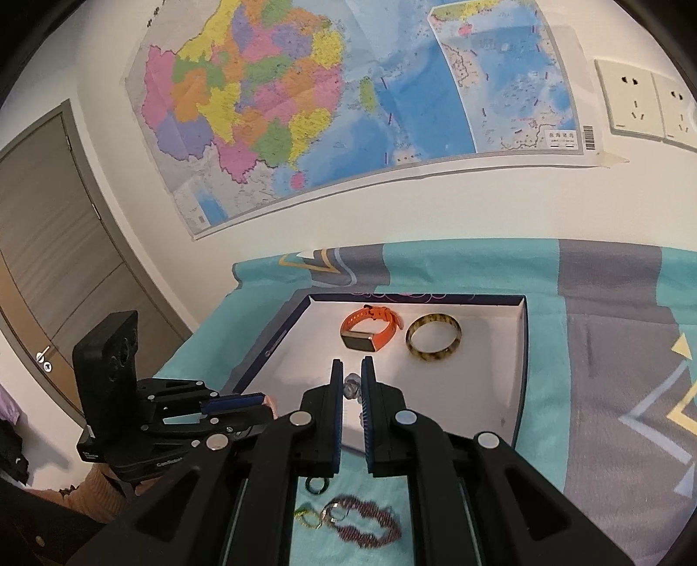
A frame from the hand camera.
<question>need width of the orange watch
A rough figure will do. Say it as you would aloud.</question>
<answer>three inches</answer>
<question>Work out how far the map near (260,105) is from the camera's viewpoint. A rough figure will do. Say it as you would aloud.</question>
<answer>thirteen inches</answer>
